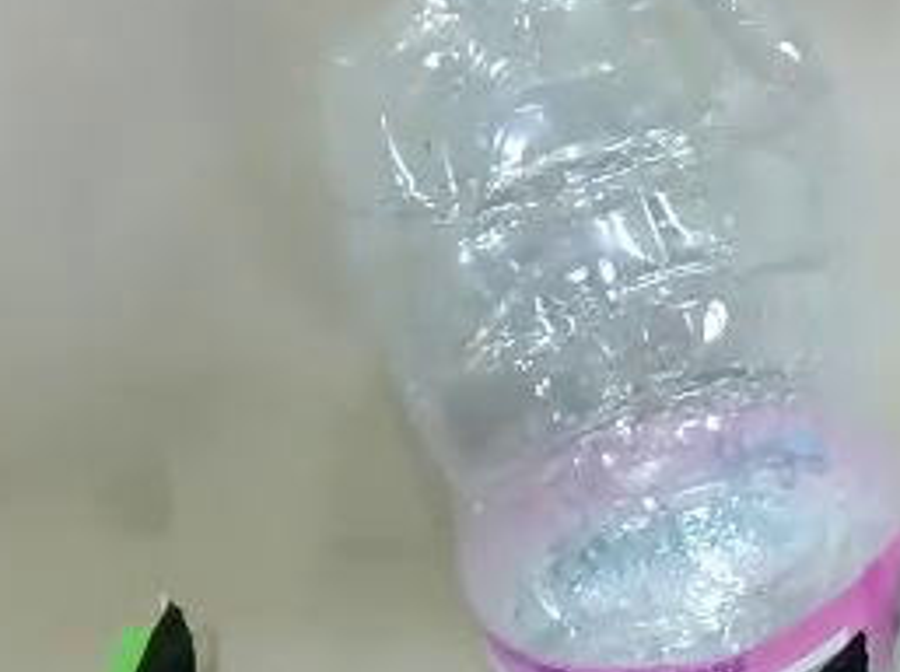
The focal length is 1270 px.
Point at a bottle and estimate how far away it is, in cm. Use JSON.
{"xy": [579, 131], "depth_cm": 11.5}
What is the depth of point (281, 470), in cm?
16.8
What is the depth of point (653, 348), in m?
0.121
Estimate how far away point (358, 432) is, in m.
0.168
